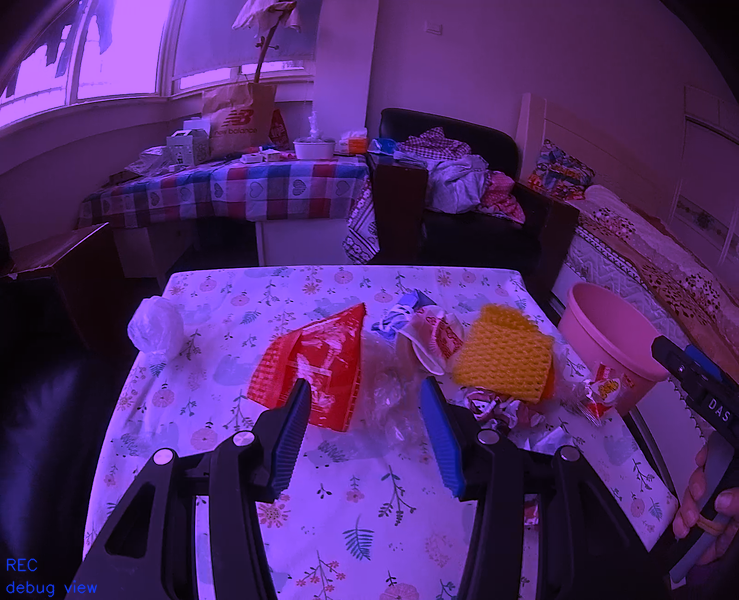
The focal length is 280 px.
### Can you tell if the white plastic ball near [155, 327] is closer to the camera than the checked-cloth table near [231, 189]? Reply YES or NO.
YES

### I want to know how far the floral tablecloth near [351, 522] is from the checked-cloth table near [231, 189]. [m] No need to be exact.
1.01

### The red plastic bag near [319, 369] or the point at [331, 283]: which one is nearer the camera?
red plastic bag near [319, 369]

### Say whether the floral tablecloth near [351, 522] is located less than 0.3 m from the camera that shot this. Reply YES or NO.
YES

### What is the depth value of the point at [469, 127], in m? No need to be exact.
1.21

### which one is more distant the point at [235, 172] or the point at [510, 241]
point at [510, 241]

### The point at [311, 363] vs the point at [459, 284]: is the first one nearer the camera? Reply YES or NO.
YES

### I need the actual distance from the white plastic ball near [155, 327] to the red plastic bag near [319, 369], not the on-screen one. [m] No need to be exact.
0.16

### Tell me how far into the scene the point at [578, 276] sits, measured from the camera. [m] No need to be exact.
1.01

